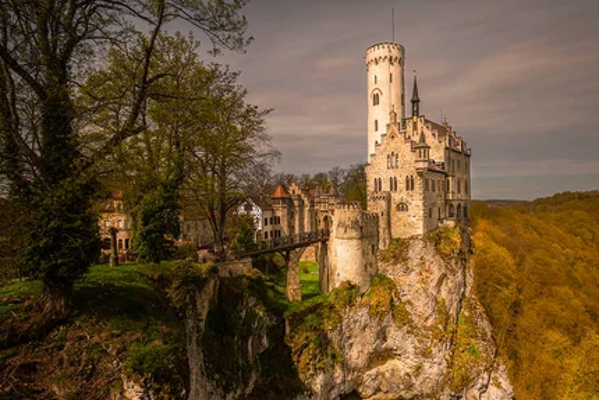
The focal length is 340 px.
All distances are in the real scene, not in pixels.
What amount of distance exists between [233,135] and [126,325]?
1268 cm

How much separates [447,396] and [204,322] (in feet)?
70.9

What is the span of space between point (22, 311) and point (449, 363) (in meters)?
27.5

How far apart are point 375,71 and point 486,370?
1140 inches

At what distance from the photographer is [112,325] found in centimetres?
1019

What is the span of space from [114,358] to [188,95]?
1198 centimetres

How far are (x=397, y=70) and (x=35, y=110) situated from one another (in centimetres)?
2936

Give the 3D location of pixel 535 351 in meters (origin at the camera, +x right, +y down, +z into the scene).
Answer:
(20.61, 13.21, 26.50)

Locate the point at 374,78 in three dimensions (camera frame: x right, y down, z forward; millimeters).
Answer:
(7630, -11923, 33220)

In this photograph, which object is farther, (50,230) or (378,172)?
(378,172)

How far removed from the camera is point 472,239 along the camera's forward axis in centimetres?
3441

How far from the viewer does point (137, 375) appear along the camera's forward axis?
873 cm

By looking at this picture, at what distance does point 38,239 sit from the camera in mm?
9913

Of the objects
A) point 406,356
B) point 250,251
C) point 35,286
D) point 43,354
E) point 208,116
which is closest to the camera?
point 43,354

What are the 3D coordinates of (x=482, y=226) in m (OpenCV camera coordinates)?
(22.55, 3.25, 38.63)

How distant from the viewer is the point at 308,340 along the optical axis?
2290 cm

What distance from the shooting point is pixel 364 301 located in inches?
1001

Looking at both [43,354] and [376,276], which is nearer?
[43,354]

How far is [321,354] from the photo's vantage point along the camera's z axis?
23.1m

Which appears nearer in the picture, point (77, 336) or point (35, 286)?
point (77, 336)

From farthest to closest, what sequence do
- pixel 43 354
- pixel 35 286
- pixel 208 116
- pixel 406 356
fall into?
pixel 406 356 → pixel 208 116 → pixel 35 286 → pixel 43 354

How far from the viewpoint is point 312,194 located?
164 ft

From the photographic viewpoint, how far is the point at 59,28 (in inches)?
394
